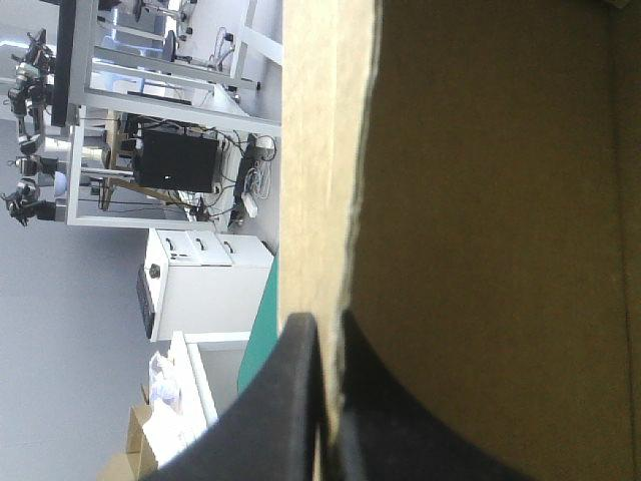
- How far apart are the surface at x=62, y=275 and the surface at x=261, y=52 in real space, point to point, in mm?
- My estimate is 2065 mm.
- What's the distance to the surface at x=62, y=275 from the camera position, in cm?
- Its depth is about 341.0 cm.
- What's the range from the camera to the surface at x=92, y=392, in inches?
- It's about 106.9 in away.
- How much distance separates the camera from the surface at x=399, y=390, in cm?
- That's 8.1 cm.
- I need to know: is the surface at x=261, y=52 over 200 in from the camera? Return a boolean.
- False
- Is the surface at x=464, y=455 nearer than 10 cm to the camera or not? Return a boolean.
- True
